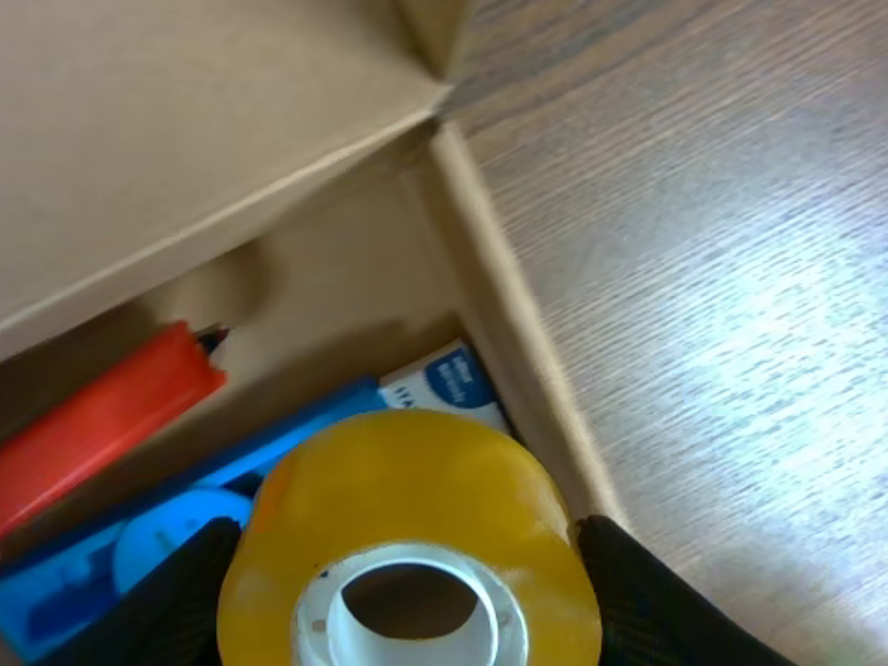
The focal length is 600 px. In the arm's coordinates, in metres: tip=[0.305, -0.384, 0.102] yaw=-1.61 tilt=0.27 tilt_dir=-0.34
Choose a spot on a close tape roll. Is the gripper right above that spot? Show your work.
Close tape roll: pixel (407, 491)
Where the gripper would land: (389, 383)
Error right in the picture ≈ -0.002 m
Error up in the picture ≈ 0.018 m (as if seen from straight overhead; perspective puts the point's pixel below the landing spot)
Picture right, in the arm's axes = (cos(yaw), sin(yaw)) = (cos(-1.61), sin(-1.61)) = (-0.039, -0.999)
Picture up, in the arm's axes = (-sin(yaw), cos(yaw)) = (0.999, -0.039)
Move = error right · picture right + error up · picture up = -0.002 · (-0.039, -0.999) + 0.018 · (0.999, -0.039) = (0.018, 0.001) m
Target = tip + move = (0.305, -0.384) + (0.018, 0.001) = (0.323, -0.383) m
Distance to move = √(0.018² + 0.001²) = 0.018 m
Lined up (within 0.02 m)? 0.018 < 0.02, so yes
